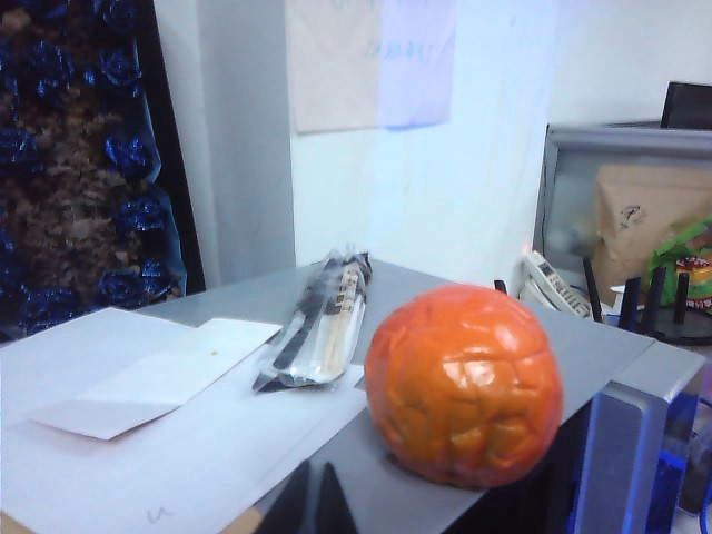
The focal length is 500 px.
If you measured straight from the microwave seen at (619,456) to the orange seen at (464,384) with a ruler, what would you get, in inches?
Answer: About 6.5 inches, straight-line.
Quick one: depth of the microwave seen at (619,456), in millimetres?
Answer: That's 277 millimetres.
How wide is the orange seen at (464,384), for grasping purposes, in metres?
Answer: Close to 0.070 metres.
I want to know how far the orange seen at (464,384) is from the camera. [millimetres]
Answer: Somewhere near 167 millimetres.
